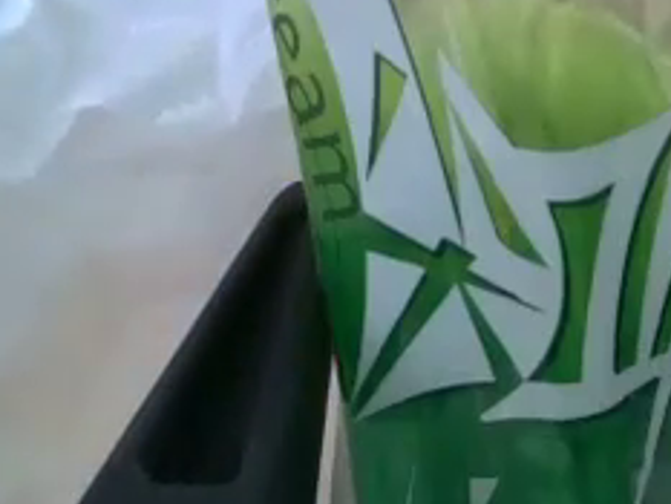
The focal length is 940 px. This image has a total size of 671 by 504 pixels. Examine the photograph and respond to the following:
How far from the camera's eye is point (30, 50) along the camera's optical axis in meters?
0.15

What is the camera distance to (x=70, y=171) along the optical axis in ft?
0.52

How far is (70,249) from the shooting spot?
168mm

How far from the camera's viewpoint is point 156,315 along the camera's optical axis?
188 millimetres

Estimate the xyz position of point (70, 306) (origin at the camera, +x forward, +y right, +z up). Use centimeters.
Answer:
(17.4, -4.5, -1.0)

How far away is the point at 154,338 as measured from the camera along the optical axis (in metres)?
0.19

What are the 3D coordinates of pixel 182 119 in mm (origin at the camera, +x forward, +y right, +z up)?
(163, -25, 22)

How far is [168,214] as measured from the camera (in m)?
0.17

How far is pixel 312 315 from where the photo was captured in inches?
4.21

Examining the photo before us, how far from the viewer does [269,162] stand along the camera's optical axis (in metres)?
0.18

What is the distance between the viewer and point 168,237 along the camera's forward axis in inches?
7.04

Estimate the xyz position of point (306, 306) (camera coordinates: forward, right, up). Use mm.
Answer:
(106, -3, -6)

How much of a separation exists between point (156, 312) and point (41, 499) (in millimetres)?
38
